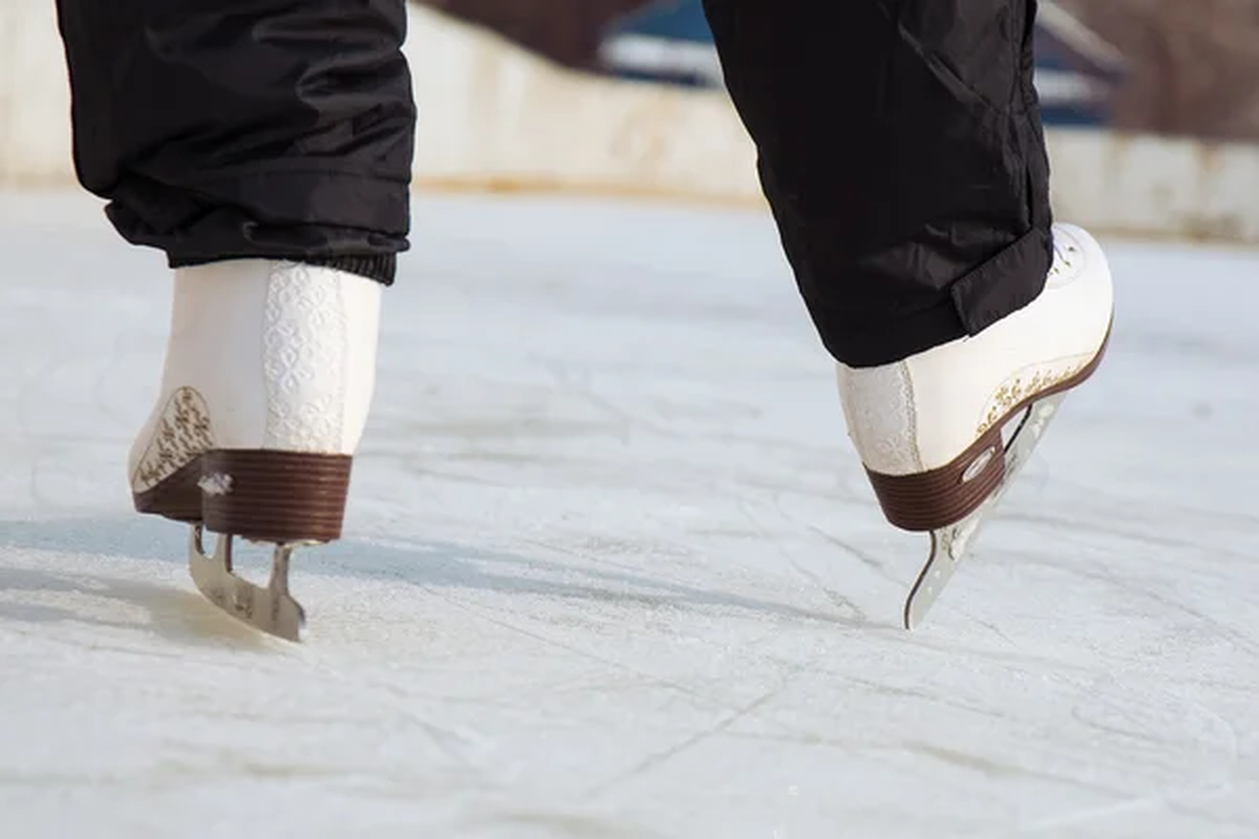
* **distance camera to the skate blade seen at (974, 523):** 1446 millimetres.
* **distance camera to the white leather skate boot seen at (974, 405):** 1394 millimetres.
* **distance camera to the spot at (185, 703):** 1207 millimetres.
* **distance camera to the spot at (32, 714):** 1181 millimetres.
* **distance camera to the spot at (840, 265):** 1349 millimetres.
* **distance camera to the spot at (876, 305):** 1353 millimetres.
